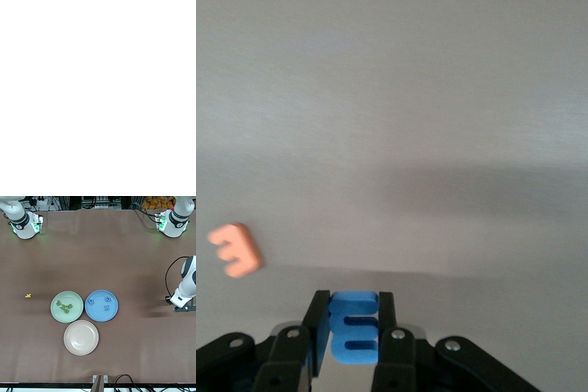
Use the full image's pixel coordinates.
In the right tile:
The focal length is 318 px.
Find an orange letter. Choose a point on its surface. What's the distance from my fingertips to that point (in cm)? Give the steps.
Where the fingertips would meet: at (353, 319), depth ≈ 16.4 cm
Orange letter: at (236, 250), depth ≈ 19.8 cm
Ahead = object depth - fingertip depth = 19.8 - 16.4 = 3.4 cm
Right of the fingertips ≈ -7.6 cm
Down from the fingertips ≈ -3.0 cm
Straight-line distance = √(ahead² + right² + down²) = √(3.4² + (-7.6)² + (-3.0)²) = 8.8 cm
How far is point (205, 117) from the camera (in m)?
0.196
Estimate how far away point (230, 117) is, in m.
0.195
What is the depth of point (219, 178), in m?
0.200
